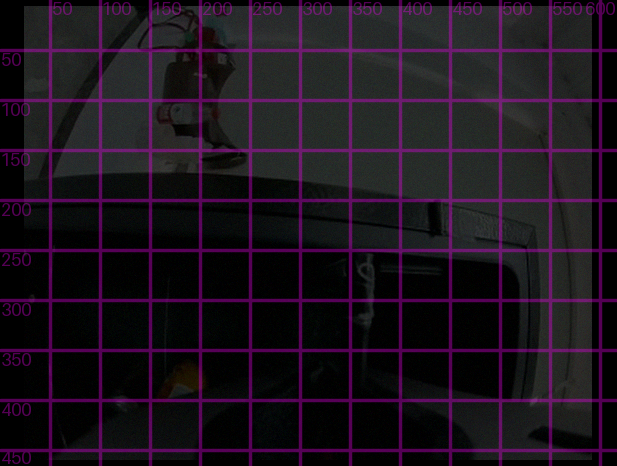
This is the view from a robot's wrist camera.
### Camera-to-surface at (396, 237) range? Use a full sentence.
The picture puts the surface at (396, 237) at a depth of 0.116 m.

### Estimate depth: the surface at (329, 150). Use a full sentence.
The surface at (329, 150) sits 0.824 m from the camera.

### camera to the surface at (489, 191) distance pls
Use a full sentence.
The surface at (489, 191) sits 0.909 m from the camera.

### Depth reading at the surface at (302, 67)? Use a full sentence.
The surface at (302, 67) sits 0.932 m from the camera.

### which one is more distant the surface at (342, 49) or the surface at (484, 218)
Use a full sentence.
In terms of distance to the camera, between the surface at (342, 49) and the surface at (484, 218) the larger belongs to the surface at (342, 49).

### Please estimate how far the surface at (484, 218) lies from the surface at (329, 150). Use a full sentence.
Measured in 3D, the distance from the surface at (484, 218) to the surface at (329, 150) is 0.759 m.

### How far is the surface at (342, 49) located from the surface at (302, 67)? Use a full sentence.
From the surface at (342, 49) to the surface at (302, 67) it is 0.284 m.

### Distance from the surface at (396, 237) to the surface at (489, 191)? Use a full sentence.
A straight line from the surface at (489, 191) to the surface at (396, 237) would be 1.175 m long.

